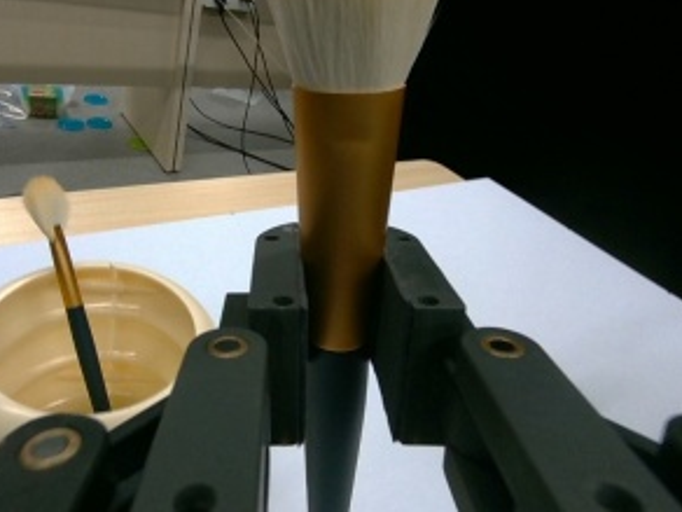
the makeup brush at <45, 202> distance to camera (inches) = 8.1
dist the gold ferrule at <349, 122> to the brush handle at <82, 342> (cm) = 17.9
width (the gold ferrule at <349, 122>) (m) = 0.015
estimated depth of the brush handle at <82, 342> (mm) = 214
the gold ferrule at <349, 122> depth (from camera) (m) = 0.078
